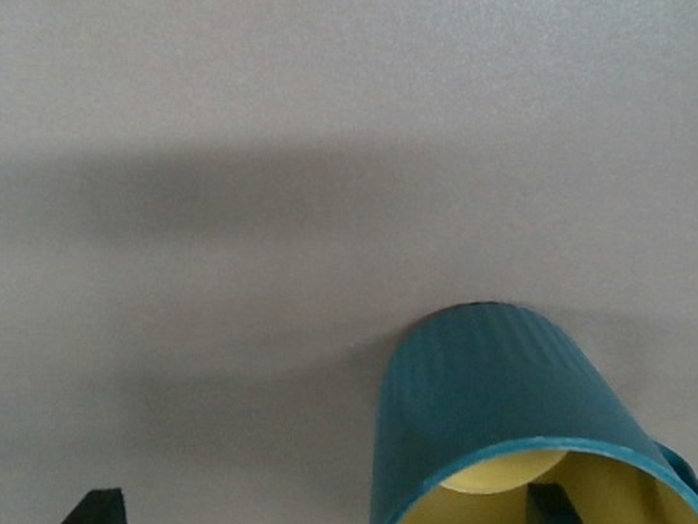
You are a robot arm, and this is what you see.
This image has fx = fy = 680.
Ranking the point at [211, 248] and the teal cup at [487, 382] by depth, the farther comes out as the point at [211, 248].
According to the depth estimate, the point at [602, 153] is 8.4 inches from the camera.
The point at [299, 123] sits 8.5 inches from the camera.
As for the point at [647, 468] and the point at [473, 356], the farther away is the point at [473, 356].
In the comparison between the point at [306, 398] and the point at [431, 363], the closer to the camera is the point at [431, 363].
